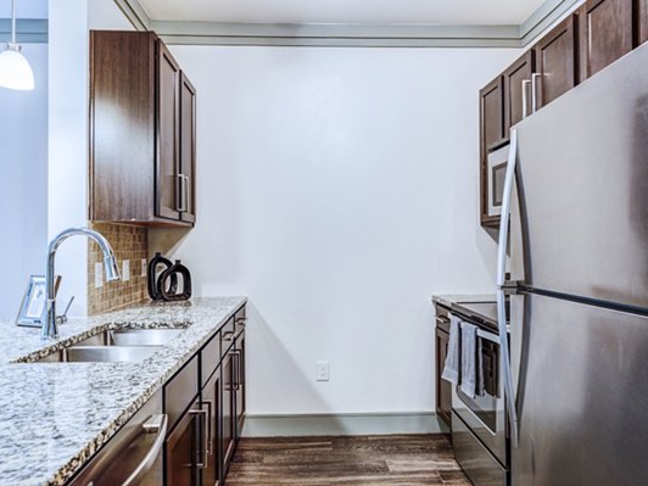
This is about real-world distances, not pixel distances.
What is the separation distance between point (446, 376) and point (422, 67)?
202 cm

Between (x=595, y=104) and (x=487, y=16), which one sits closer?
(x=595, y=104)

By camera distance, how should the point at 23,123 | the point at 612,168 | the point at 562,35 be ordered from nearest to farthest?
the point at 612,168, the point at 562,35, the point at 23,123

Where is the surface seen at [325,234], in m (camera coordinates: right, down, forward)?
(0.01, -0.06, 3.07)

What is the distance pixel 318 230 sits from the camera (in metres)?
3.07

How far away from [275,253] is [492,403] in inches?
63.0

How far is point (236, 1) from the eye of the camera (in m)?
2.78

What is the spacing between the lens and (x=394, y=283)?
308cm

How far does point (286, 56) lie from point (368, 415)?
8.06ft

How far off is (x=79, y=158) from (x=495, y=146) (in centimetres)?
226

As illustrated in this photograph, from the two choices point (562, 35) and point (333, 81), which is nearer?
point (562, 35)

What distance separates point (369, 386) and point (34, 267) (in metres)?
2.23

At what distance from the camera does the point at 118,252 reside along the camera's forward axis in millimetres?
2578

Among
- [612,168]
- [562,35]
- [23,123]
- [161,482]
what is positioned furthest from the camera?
[23,123]

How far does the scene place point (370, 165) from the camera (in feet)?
10.1

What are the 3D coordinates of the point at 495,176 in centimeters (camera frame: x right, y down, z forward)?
(101, -39, 270)

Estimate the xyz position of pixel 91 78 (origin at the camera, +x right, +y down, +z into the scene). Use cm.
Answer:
(-110, -78, 217)

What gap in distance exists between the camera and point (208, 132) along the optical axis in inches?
120

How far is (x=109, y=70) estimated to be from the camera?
2.18 metres

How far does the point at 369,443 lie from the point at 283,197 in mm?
1680

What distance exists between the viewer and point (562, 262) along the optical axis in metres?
1.28

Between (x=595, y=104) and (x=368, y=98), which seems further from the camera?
(x=368, y=98)

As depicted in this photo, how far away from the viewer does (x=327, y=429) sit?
9.94 ft
